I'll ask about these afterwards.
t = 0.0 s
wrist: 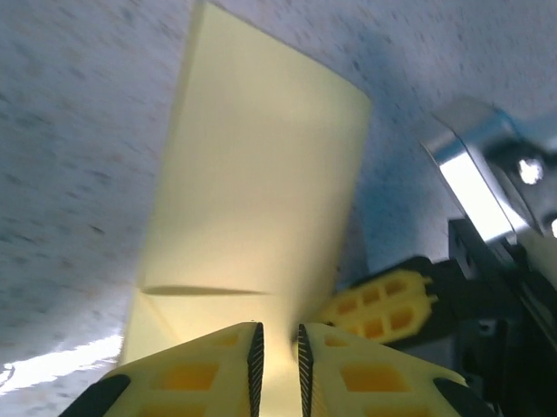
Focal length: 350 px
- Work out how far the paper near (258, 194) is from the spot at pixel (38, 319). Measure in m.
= 0.081
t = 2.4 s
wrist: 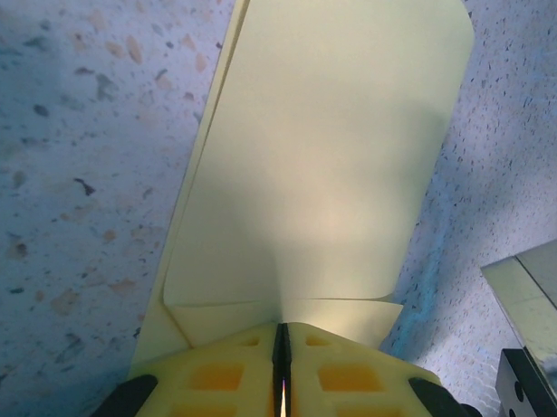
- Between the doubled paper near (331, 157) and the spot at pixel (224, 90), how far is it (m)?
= 0.035
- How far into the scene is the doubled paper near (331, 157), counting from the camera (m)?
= 0.090
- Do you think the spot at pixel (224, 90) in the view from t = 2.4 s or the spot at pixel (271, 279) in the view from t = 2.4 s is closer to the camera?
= spot at pixel (224, 90) in the view from t = 2.4 s
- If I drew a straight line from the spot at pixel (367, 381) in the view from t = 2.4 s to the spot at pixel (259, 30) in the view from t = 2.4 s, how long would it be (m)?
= 0.071
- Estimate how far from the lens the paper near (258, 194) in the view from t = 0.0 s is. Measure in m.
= 0.138
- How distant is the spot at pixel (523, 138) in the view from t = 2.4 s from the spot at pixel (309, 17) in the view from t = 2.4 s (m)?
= 0.180
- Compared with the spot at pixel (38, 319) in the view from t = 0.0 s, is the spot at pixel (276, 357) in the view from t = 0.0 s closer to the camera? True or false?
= false
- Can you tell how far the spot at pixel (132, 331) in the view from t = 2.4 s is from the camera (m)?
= 0.065
